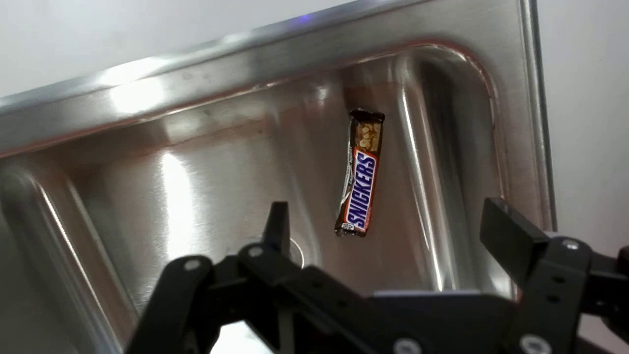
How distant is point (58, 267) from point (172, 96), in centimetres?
25.4
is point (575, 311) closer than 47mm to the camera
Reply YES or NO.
NO
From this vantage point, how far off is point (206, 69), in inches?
7.7
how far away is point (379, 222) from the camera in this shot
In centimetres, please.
38.3
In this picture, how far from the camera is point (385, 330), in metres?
0.074
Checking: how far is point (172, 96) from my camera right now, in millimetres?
198
